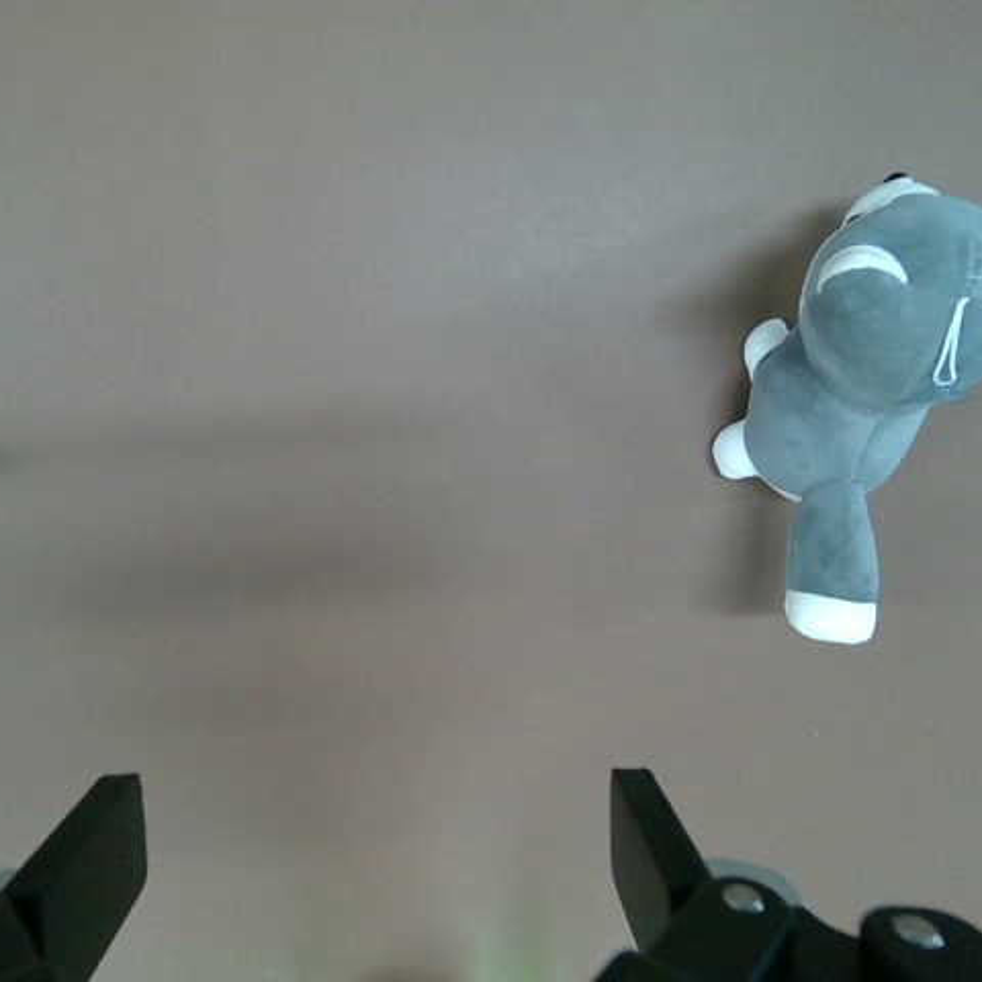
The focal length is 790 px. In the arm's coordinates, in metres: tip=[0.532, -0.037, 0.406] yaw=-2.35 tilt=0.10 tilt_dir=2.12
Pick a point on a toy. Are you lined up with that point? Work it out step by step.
Toy: pixel (923, 295)
Spot straight below the gripper: (423, 455)
Offset right in the image ≈ 0.256 m
Offset up in the image ≈ 0.105 m
Image right, in the arm's axes = (cos(yaw), sin(yaw)) = (cos(-2.35), sin(-2.35)) = (-0.703, -0.711)
Image up, in the arm's axes = (-sin(yaw), cos(yaw)) = (0.711, -0.703)
Move = offset right × image right + offset up × image up = 0.256 × (-0.703, -0.711) + 0.105 × (0.711, -0.703) = (-0.105, -0.256) m
New position = tip + move = (0.532, -0.037) + (-0.105, -0.256) = (0.427, -0.293) m
Distance to move = √((-0.105)² + (-0.256)²) = 0.277 m
Lined up (within 0.02 m)? 0.277 ≥ 0.02, so no
